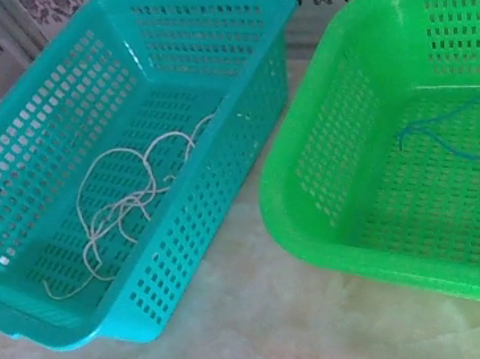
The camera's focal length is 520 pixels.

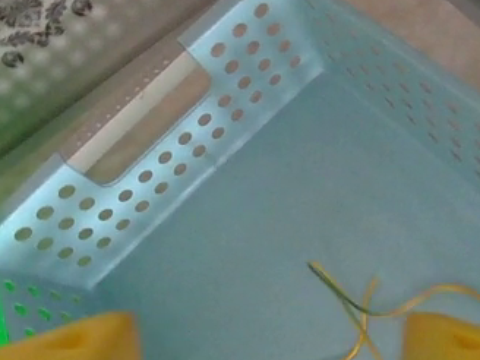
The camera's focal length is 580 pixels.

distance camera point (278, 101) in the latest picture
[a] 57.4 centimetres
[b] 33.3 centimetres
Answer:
[b]
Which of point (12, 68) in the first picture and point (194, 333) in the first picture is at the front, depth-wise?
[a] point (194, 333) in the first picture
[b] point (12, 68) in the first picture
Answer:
[a]
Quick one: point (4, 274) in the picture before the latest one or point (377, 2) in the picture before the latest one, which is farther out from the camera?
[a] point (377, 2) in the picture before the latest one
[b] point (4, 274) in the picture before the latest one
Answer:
[b]
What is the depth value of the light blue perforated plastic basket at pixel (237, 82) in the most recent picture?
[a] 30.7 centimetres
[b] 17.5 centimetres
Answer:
[a]
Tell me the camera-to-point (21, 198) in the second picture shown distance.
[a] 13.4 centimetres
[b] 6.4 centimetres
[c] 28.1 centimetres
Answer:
[c]
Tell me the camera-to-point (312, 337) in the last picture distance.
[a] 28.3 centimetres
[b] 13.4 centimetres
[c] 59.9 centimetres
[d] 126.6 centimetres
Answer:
[a]
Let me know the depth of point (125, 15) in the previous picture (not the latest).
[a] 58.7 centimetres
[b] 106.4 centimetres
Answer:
[a]
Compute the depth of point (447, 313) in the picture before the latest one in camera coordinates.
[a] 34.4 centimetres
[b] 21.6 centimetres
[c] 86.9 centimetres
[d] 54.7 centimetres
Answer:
[a]
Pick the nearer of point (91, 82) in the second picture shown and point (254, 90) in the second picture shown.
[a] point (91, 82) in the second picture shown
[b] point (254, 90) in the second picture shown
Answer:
[b]
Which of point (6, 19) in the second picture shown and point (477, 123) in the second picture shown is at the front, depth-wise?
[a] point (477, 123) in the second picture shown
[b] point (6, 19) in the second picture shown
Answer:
[a]
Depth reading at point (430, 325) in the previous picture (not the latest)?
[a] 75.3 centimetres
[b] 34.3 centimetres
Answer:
[b]
